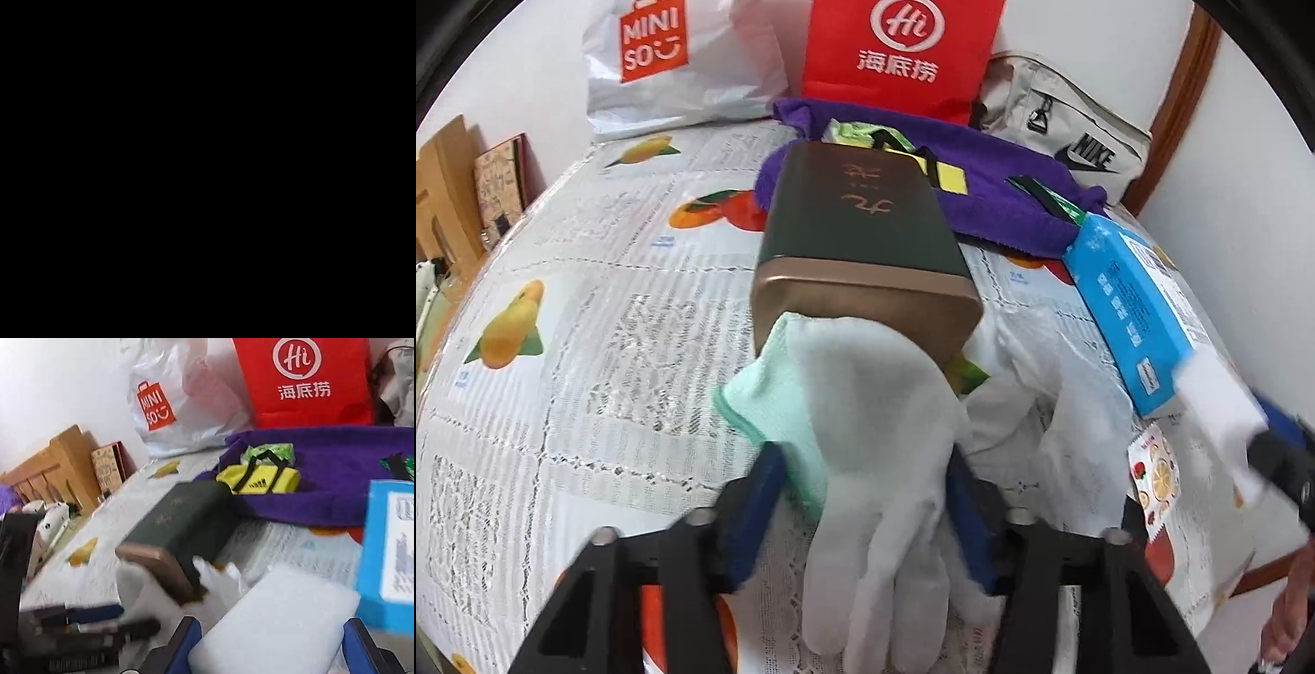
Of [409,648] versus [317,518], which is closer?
[409,648]

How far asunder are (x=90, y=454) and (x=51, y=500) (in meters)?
0.526

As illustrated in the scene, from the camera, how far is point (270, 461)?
39.0 centimetres

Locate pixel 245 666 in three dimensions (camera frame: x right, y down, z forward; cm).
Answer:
(1.3, 6.1, 9.3)

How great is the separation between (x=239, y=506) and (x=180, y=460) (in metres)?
0.292

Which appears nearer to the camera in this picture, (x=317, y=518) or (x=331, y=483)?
(x=317, y=518)

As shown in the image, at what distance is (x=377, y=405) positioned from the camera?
0.420 meters

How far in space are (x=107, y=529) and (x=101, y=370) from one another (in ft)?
2.025

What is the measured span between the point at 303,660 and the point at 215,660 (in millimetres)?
35

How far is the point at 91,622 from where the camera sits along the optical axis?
24.4 cm

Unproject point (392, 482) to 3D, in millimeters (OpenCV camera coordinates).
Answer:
(163, -27, 213)

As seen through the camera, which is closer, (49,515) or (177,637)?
(177,637)

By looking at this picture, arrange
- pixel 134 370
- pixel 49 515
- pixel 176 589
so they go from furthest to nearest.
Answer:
pixel 49 515
pixel 134 370
pixel 176 589

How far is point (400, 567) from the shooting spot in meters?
0.141

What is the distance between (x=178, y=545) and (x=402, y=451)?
34.9 cm

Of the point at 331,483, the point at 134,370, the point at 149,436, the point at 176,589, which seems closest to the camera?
the point at 176,589

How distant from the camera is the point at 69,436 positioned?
3.065 feet

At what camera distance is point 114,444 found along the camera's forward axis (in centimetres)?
94.0

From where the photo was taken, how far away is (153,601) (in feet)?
0.762

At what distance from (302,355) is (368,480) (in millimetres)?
255

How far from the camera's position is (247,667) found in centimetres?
9.3

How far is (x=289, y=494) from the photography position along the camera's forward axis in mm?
286

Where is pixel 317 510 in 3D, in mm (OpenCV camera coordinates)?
(111, 3, 267)
